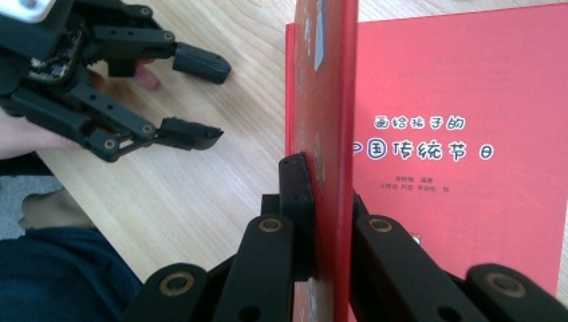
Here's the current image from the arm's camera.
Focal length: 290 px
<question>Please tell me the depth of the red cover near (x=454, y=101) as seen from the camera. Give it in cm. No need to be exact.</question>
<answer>19 centimetres</answer>
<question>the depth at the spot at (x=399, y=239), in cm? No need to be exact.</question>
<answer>7 centimetres</answer>
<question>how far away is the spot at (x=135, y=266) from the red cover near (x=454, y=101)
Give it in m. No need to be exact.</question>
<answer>0.31 metres</answer>
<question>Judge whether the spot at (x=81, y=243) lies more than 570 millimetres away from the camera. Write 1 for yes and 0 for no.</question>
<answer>0</answer>
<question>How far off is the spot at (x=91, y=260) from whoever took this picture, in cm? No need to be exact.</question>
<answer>32 centimetres</answer>
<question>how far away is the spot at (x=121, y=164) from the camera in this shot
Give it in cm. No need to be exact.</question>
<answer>27 centimetres</answer>
